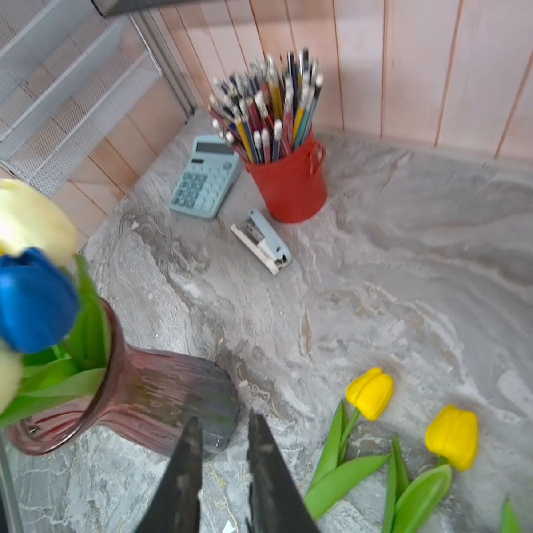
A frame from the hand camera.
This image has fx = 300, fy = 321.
> If this photo were flipped vertically, top to bottom, would the blue tulip seen at (27, 295) be on the left or right side of the yellow flower seen at (454, 430)?
Left.
> Swiping on a touchscreen showing this image from the blue tulip seen at (27, 295) straight over to the yellow flower seen at (454, 430), would the swipe go right or left?
Right.
> Judging sizes from this photo as if everything were the same distance away, would you underestimate or overestimate the size of the blue tulip seen at (27, 295) relative to the yellow flower seen at (454, 430)?
Overestimate.
> Applying a synthetic depth-of-field filter focused right near the lens, which would lose less detail, the yellow tulip seen at (367, 393) or the blue tulip seen at (27, 295)?
The blue tulip.
> To crop the yellow flower seen at (454, 430) out of the photo while keeping the blue tulip seen at (27, 295), which edge should you trim from: bottom or top?
Bottom.
> If this photo were rotated 180 degrees, would the yellow tulip seen at (367, 393) end up left of centre?
Yes.
